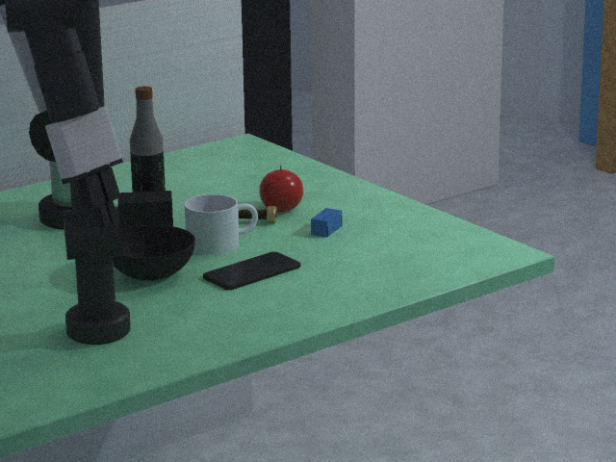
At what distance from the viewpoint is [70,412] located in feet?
7.343

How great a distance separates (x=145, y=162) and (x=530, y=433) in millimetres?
1171

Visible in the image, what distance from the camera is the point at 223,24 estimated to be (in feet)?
10.948

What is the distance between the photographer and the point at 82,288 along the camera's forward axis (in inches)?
95.84

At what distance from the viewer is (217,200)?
2.835 metres

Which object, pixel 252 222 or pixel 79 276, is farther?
pixel 252 222

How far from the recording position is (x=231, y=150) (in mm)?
3308

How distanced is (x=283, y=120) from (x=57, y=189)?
1823 mm

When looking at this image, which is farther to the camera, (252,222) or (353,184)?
(353,184)

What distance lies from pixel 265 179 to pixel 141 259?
15.98 inches

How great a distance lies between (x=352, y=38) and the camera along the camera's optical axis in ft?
15.113

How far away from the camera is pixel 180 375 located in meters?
2.340

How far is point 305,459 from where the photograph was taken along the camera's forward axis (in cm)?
349.0

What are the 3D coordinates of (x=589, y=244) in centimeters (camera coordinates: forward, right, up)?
(463.5, 79.8, -4.0)

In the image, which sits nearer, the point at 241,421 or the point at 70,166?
the point at 70,166

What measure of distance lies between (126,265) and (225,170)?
60.1 centimetres

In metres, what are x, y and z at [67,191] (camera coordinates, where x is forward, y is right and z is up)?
(2.895, -0.425, 0.071)
